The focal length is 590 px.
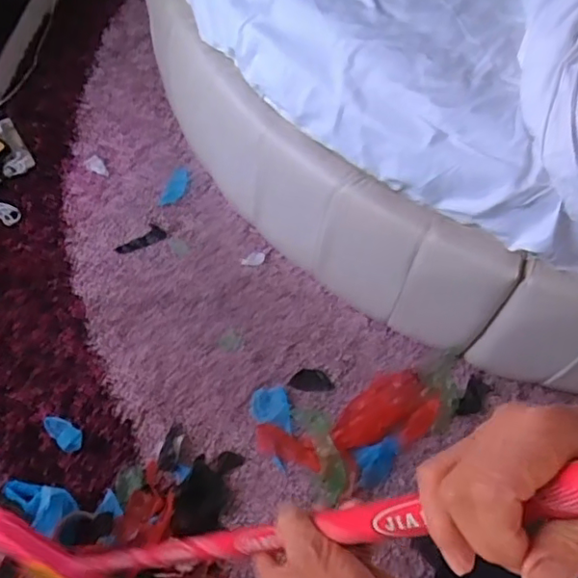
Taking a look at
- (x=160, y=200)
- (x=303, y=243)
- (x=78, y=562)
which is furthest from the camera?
(x=160, y=200)

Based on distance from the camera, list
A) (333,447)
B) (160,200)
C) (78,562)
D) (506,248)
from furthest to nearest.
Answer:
(160,200) → (333,447) → (506,248) → (78,562)

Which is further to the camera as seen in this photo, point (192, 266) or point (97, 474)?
point (192, 266)

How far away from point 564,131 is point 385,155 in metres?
0.273

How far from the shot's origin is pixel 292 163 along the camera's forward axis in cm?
117.1

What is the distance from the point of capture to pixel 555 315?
3.662 feet

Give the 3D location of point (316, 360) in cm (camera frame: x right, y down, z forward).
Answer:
(5.9, 16.0, 131.2)

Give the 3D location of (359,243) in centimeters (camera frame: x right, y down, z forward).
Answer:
(13.8, -9.0, 118.9)

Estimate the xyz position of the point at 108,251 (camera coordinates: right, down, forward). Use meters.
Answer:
(-0.434, -0.088, 1.398)

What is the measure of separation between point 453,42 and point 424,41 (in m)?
0.055

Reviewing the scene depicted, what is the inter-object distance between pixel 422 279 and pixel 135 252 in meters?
0.672

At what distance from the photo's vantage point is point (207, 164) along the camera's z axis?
58.55 inches

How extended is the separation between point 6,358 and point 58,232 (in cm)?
33.5

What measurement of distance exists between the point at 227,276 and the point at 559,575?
119.2cm

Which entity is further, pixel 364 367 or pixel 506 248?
pixel 364 367

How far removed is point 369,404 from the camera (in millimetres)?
1242

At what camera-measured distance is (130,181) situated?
150.3 centimetres

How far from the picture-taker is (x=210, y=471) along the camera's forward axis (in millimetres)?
1150

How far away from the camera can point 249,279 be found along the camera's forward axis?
4.585ft

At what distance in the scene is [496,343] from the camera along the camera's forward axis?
4.072 ft

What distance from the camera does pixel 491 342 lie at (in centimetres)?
124.4

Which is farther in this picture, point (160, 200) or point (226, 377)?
point (160, 200)

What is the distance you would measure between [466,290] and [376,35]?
494 mm
